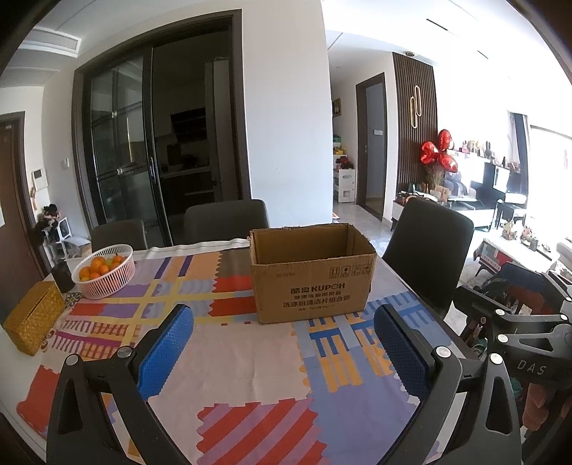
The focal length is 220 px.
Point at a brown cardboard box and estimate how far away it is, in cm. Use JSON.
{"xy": [310, 272], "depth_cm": 37.6}
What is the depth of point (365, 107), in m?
2.945
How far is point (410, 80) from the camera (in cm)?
175.3
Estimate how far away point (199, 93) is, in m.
1.394
